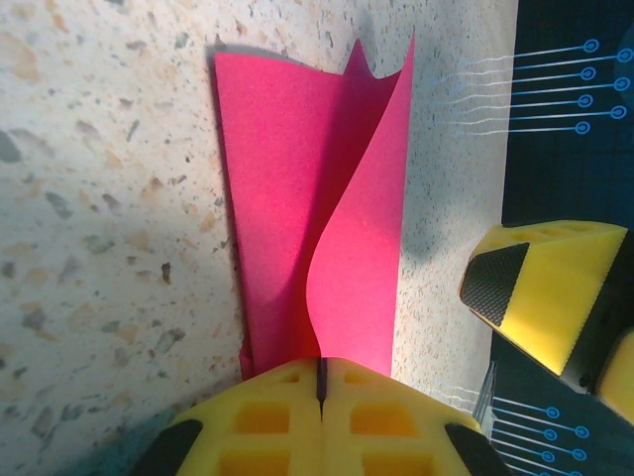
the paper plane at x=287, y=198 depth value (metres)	0.089
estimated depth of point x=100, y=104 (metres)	0.054
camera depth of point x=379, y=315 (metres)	0.139
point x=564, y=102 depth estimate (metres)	0.554
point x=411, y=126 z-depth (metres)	0.170
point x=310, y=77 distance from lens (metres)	0.093
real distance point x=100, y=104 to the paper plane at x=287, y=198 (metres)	0.044
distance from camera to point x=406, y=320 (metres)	0.188
